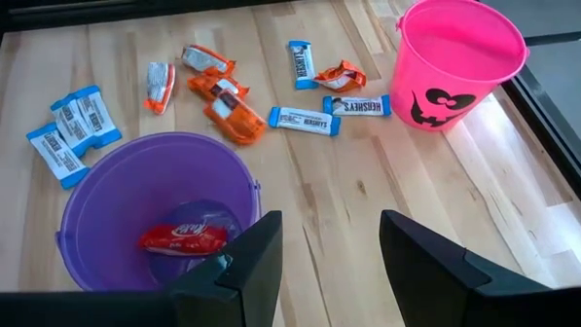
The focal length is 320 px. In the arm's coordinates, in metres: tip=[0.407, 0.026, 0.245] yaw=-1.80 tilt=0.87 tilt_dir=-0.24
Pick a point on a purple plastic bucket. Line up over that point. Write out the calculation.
Purple plastic bucket: pixel (97, 210)
Going straight down, the gripper lands at: (316, 310)
Offset right in the picture ≈ -0.189 m
Offset up in the picture ≈ 0.065 m
Picture right, in the arm's axes = (cos(yaw), sin(yaw)) = (cos(-1.80), sin(-1.80)) = (-0.227, -0.974)
Picture up, in the arm's axes = (-sin(yaw), cos(yaw)) = (0.974, -0.227)
Move = offset right * picture right + offset up * picture up = -0.189 * (-0.227, -0.974) + 0.065 * (0.974, -0.227) = (0.106, 0.169) m
New position = tip + move = (0.407, 0.026) + (0.106, 0.169) = (0.513, 0.195) m
Distance to move = sqrt(0.106^2 + 0.169^2) = 0.199 m
Lined up before the move (within 0.02 m)? 0.199 >= 0.02, so no
